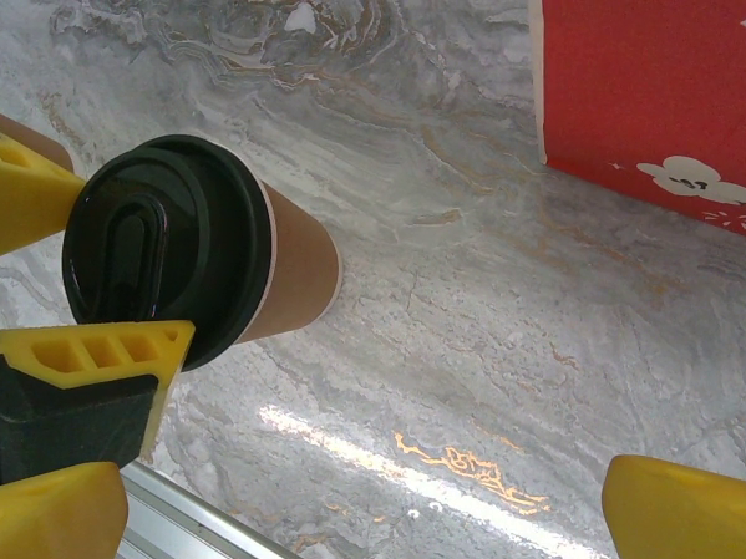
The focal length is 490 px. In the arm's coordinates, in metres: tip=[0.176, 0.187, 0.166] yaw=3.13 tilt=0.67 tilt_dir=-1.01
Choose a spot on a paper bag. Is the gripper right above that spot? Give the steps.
Paper bag: at (645, 89)
Where the gripper would land: (489, 404)
Gap right in the picture ≈ 0.060 m
Gap up in the picture ≈ 0.091 m
Picture right, in the arm's axes = (cos(yaw), sin(yaw)) = (cos(3.13), sin(3.13)) = (-1.000, 0.012)
Picture up, in the arm's axes = (-sin(yaw), cos(yaw)) = (-0.012, -1.000)
Move = gap right × picture right + gap up × picture up = 0.060 × (-1.000, 0.012) + 0.091 × (-0.012, -1.000) = (-0.061, -0.090) m
Goal = tip + move = (0.176, 0.187) + (-0.061, -0.090) = (0.115, 0.097) m
Distance to move = √((-0.061)² + (-0.090)²) = 0.109 m
Lined up (within 0.02 m)? 0.109 ≥ 0.02, so no
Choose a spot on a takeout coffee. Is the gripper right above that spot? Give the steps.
Takeout coffee: at (278, 268)
Where the gripper would land: (489, 404)
Gap right in the picture ≈ -0.059 m
Gap up in the picture ≈ 0.056 m
Picture right, in the arm's axes = (cos(yaw), sin(yaw)) = (cos(3.13), sin(3.13)) = (-1.000, 0.012)
Picture up, in the arm's axes = (-sin(yaw), cos(yaw)) = (-0.012, -1.000)
Move = gap right × picture right + gap up × picture up = -0.059 × (-1.000, 0.012) + 0.056 × (-0.012, -1.000) = (0.058, -0.057) m
Goal = tip + move = (0.176, 0.187) + (0.058, -0.057) = (0.234, 0.130) m
Distance to move = √(0.058² + (-0.057)²) = 0.081 m
Lined up (within 0.02 m)? 0.081 ≥ 0.02, so no
